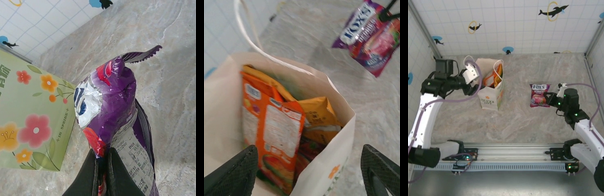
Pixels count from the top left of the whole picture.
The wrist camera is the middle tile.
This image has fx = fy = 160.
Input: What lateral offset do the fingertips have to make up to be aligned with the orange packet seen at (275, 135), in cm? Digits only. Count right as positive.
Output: -4.9
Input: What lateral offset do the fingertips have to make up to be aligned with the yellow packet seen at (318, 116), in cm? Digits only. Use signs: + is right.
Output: 1.2
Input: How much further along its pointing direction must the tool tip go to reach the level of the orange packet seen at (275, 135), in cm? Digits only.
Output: 11.3
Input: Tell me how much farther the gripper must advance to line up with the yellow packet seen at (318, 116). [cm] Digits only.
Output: 10.3
